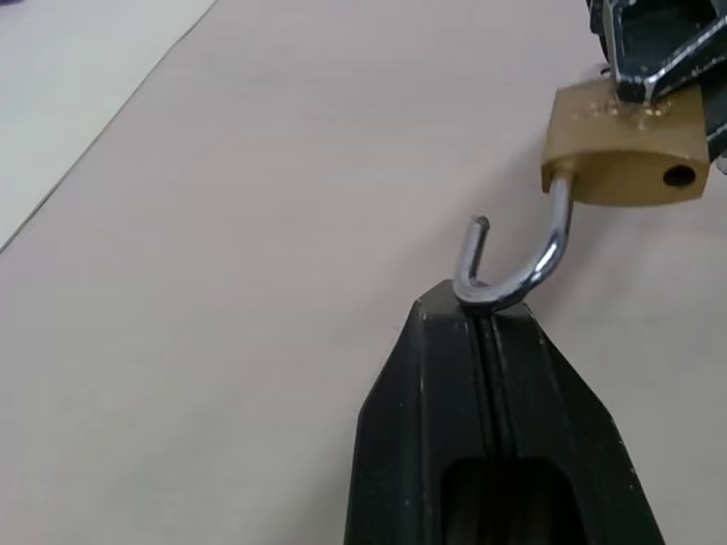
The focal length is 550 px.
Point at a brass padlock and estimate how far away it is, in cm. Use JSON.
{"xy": [627, 153], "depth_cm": 8.9}
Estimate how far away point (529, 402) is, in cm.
6.5
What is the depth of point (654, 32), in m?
0.093
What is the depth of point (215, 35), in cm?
38.1
